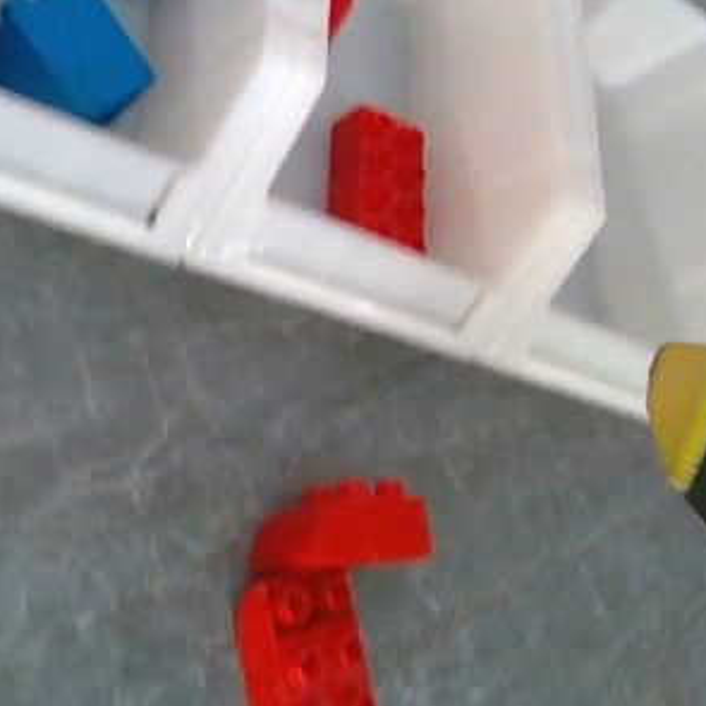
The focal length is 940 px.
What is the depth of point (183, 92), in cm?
29.0
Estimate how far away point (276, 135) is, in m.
0.265
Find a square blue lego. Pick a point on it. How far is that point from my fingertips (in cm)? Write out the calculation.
Where the fingertips would meet: at (263, 578), depth ~ 9.4 cm
Square blue lego: at (58, 49), depth ~ 27.2 cm
Ahead = object depth - fingertip depth = 27.2 - 9.4 = 17.8 cm
Right of the fingertips ~ -5.7 cm
Down from the fingertips ~ -8.7 cm
Total distance = sqrt(ahead**2 + right**2 + down**2) = sqrt(17.8**2 + (-5.7)**2 + (-8.7)**2) = 20.6 cm
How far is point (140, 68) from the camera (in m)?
0.286
